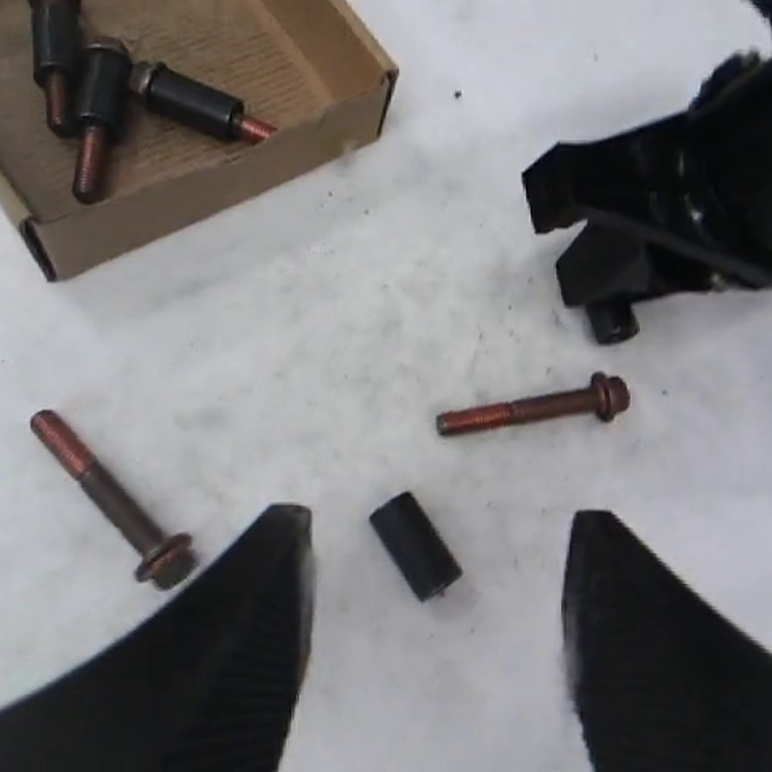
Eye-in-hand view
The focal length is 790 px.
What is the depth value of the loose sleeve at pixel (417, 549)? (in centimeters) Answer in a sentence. Measured from the camera, the loose sleeve at pixel (417, 549) is 26.5 centimeters away.
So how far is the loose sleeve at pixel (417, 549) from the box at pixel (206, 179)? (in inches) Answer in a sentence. The box at pixel (206, 179) lies at a distance from the loose sleeve at pixel (417, 549) of about 6.1 inches.
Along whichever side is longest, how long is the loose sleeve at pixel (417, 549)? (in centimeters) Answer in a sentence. The estimated length of the loose sleeve at pixel (417, 549) is 3.4 centimeters.
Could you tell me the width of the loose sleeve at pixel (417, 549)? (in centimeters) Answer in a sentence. The width of the loose sleeve at pixel (417, 549) is 1.7 centimeters.
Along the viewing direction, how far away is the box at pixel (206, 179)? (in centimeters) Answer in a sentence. The box at pixel (206, 179) has a depth from the camera of 29.7 centimeters.
